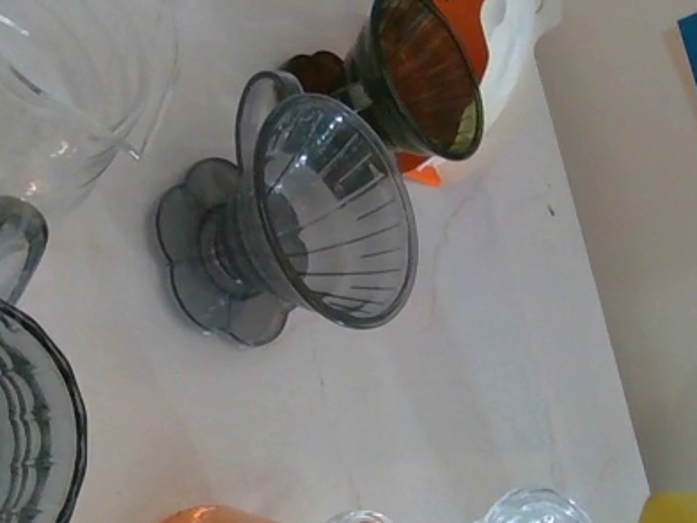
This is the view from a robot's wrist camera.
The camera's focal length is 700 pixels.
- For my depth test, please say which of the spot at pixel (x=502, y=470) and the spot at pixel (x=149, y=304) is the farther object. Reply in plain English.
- Seen from the camera, of the spot at pixel (x=502, y=470) and the spot at pixel (x=149, y=304) the further one is the spot at pixel (x=502, y=470).
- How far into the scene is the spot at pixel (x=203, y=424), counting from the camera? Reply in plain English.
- The camera sees the spot at pixel (x=203, y=424) at a depth of 31.8 centimeters.
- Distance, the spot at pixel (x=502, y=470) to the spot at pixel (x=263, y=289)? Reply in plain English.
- The distance separating the spot at pixel (x=502, y=470) and the spot at pixel (x=263, y=289) is roughly 26.2 centimeters.
